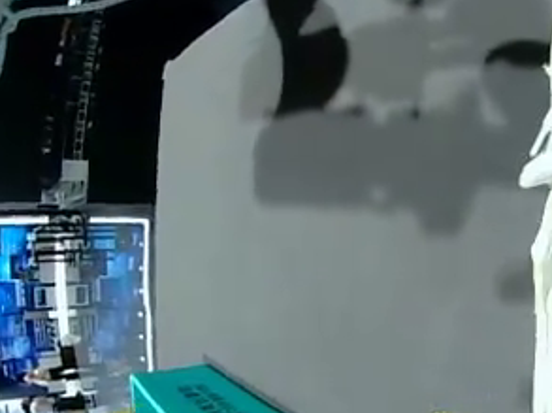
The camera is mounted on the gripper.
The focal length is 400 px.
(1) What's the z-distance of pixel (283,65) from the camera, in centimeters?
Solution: 50.5 centimeters
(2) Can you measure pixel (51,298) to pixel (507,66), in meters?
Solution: 6.124 meters
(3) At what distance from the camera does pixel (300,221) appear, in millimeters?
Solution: 461 millimeters
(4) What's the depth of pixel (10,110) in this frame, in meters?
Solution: 1.946 meters
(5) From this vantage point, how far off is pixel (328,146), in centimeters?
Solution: 42.8 centimeters
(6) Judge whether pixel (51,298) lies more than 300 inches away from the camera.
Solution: no
